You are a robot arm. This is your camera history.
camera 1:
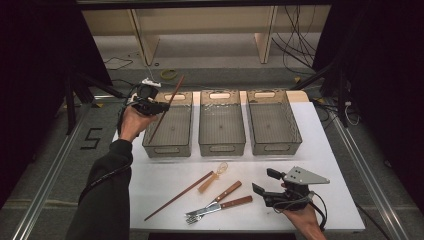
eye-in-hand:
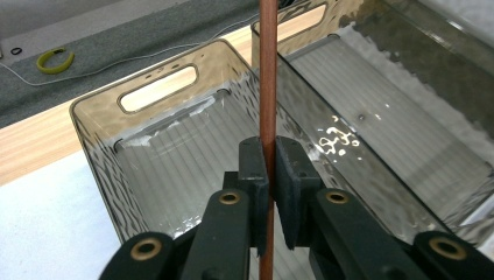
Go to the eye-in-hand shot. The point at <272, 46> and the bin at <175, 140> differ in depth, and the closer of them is the point at <272, 46>.
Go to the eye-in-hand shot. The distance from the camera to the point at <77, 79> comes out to 1184 mm.
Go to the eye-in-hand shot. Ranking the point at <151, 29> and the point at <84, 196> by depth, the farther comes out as the point at <151, 29>.
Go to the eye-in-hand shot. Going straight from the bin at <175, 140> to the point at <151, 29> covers 1306 mm.
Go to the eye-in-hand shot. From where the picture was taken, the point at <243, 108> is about 296 mm away.
